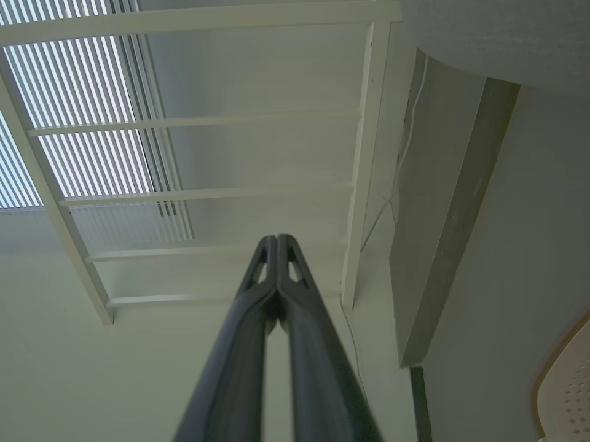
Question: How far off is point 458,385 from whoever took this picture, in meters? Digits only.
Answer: 0.831

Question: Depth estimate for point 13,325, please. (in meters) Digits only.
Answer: 0.959

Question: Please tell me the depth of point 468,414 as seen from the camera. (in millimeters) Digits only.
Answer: 797

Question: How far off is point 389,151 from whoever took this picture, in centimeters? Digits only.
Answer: 98.0

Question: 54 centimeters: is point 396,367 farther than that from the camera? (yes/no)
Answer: yes

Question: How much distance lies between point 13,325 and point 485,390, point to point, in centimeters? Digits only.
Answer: 147.3

